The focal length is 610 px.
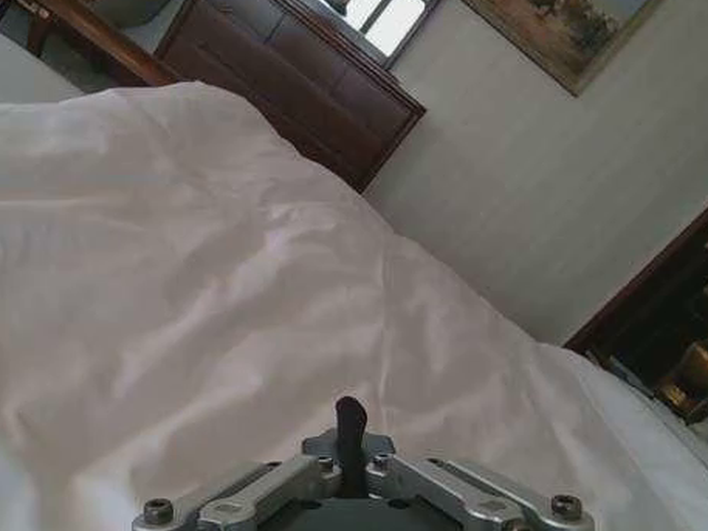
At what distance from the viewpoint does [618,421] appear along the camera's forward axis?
4.286 feet

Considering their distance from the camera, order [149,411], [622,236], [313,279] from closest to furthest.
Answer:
[149,411], [313,279], [622,236]

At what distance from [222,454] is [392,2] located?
3.107 meters

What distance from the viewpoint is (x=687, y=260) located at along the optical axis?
338.9cm

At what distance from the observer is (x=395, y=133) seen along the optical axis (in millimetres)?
2866

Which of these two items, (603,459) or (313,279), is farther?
(603,459)

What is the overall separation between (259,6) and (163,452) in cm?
268.1

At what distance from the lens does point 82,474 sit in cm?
30.4

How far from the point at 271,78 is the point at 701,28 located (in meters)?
2.120

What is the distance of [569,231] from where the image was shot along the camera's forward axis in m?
3.491

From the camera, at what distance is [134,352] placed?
415 mm

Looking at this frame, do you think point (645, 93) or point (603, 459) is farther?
point (645, 93)

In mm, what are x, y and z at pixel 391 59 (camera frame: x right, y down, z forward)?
(183, -1039, 3194)

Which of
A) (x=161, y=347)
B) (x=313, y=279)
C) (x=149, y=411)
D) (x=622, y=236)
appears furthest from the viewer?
(x=622, y=236)

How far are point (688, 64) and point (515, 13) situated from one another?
2.982 feet

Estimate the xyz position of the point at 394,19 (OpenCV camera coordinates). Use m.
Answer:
(0.195, -1.224, 3.156)

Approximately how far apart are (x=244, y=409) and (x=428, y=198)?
3082mm

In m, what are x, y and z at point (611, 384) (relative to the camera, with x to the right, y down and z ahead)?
(0.592, 0.278, 1.440)

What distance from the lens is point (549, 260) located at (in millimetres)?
3539

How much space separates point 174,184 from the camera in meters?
0.707

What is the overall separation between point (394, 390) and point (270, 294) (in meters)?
0.165

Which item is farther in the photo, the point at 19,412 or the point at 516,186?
the point at 516,186

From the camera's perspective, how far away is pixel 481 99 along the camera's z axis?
328.9 cm
